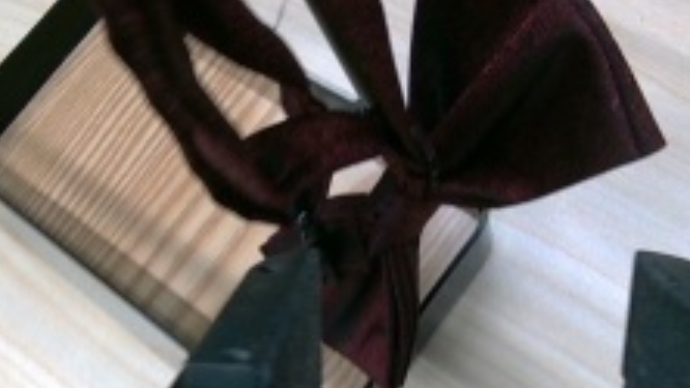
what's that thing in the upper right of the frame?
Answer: It's a dark maroon piece of fabric, flared out like part of a bow.
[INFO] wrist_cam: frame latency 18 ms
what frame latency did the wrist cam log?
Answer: 18 ms
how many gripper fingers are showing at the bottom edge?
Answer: Two gripper fingers are visible.
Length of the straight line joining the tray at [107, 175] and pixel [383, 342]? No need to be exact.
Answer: 15 cm
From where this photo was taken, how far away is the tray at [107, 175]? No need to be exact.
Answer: 28 cm
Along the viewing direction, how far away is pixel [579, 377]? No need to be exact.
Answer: 20 cm
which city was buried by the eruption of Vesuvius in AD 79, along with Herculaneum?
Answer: Pompeii was buried along with Herculaneum.
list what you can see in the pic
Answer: A dark red ribbon-like fabric, a dark-rimmed tray with a wood-grain base, a pale wood-look surface and two dark gripper fingertips.
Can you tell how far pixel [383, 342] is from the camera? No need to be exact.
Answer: 18 cm
